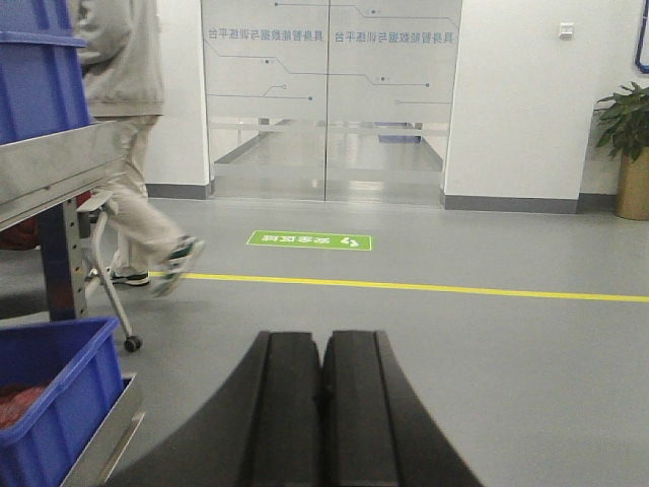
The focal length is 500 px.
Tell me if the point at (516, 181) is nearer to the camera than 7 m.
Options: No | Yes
Yes
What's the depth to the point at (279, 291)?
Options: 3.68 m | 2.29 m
2.29 m
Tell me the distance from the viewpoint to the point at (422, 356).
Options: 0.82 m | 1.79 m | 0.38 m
1.79 m
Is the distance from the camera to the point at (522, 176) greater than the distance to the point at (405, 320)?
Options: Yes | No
Yes
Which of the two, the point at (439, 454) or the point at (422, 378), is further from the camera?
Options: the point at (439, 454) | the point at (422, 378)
the point at (422, 378)
